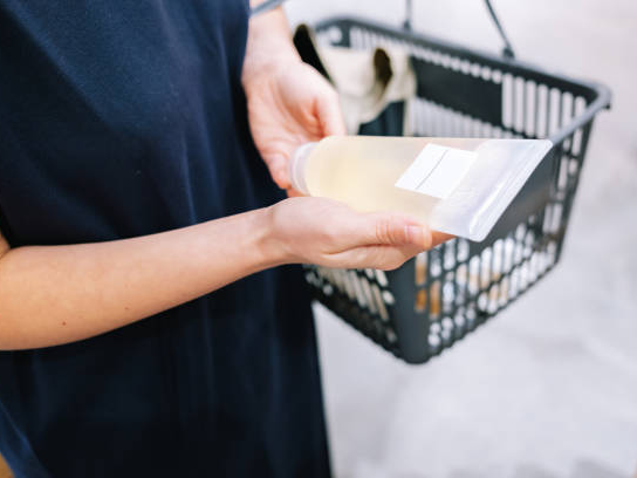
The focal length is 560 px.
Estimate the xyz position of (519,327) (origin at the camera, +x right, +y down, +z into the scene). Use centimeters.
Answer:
(48, 21, 131)

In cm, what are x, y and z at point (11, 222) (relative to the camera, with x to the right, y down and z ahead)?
(-28, -2, 50)

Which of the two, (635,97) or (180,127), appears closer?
(180,127)

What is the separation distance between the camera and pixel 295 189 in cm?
64

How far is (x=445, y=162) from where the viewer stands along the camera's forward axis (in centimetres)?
50

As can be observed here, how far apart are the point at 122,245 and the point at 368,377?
89cm

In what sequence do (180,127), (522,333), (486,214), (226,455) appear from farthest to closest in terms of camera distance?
(522,333), (226,455), (180,127), (486,214)

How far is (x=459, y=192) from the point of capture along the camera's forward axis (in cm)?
47

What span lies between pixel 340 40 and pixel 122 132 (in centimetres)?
65

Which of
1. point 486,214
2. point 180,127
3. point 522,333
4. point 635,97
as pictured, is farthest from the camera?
point 635,97

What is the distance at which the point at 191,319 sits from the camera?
25.4 inches

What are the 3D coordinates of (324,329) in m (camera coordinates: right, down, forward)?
(0.02, 0.23, 1.42)

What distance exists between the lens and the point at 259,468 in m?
0.84

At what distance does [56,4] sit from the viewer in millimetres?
448

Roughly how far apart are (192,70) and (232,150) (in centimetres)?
12

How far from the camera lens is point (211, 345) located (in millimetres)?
683

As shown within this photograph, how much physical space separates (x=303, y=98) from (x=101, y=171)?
9.7 inches

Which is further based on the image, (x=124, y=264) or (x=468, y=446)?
(x=468, y=446)

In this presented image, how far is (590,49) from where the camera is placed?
2261 millimetres

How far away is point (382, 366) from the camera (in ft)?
4.26

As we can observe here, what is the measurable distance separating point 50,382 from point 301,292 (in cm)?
33

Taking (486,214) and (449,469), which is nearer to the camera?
(486,214)

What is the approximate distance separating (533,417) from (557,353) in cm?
18
